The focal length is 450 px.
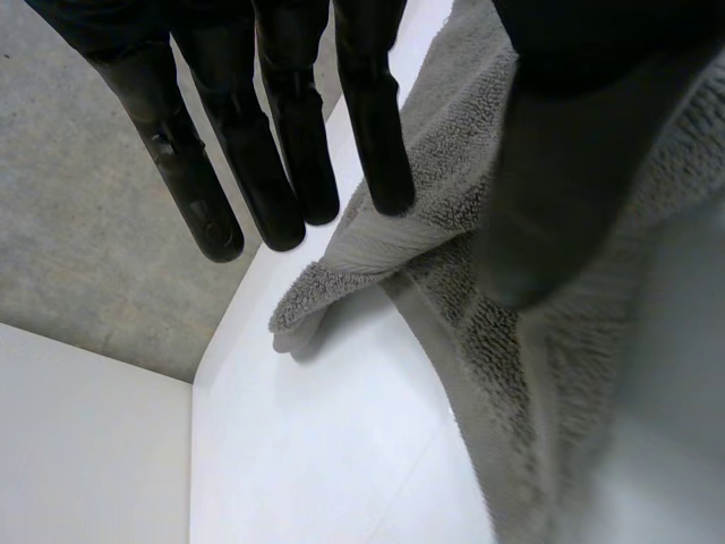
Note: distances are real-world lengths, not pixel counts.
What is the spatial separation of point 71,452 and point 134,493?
79 mm

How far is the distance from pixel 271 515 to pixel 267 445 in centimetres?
6.0

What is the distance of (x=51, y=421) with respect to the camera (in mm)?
475

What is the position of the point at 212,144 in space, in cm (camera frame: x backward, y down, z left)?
(-62.6, -18.6, 21.3)

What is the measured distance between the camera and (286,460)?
1.004 feet

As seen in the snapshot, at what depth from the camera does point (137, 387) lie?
2.021 feet

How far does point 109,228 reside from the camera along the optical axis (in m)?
0.615

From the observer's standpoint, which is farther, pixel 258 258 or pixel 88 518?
pixel 258 258

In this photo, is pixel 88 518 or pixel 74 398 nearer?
pixel 88 518

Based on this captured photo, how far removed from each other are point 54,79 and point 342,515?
0.614 metres

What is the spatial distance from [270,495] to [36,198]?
52.0cm

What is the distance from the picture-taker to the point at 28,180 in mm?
569

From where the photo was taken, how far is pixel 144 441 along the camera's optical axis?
0.520 m

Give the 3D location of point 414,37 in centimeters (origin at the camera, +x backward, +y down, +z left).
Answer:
(-49.0, -26.4, -5.6)

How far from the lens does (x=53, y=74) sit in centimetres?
54.7

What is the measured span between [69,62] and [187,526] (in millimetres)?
560

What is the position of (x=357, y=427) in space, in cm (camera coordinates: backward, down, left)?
(-24.8, 8.5, 0.3)

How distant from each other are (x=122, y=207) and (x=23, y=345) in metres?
0.217

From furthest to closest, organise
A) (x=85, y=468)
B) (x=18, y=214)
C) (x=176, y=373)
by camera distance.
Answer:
1. (x=176, y=373)
2. (x=18, y=214)
3. (x=85, y=468)

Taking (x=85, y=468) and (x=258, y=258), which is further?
(x=258, y=258)

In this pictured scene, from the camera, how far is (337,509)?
0.762 feet

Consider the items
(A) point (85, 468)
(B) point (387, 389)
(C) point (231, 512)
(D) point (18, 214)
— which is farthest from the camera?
(D) point (18, 214)

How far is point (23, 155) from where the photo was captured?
559 millimetres
